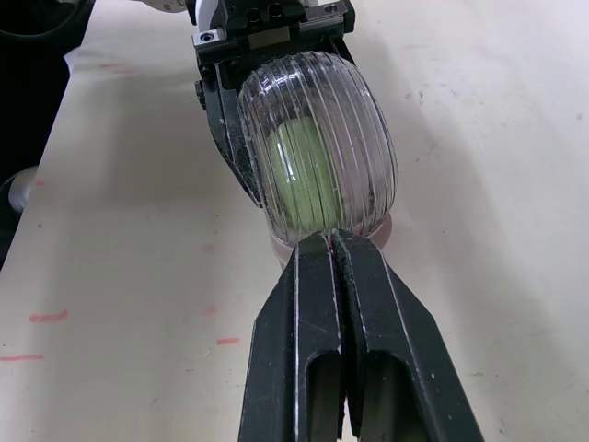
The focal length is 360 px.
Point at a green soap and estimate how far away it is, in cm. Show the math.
Position in the image: (299, 165)
Edge pixels: (276, 185), (329, 168)
Apparent span = √((329 - 276)² + (185 - 168)²) = 56 px
Real span ≈ 1.8 cm
Distance = focal length · real span / apparent span = 360 · 1.8 / 56 = 11.6 cm
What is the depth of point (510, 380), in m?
0.164
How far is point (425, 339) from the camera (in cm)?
6.0
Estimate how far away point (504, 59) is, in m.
0.255
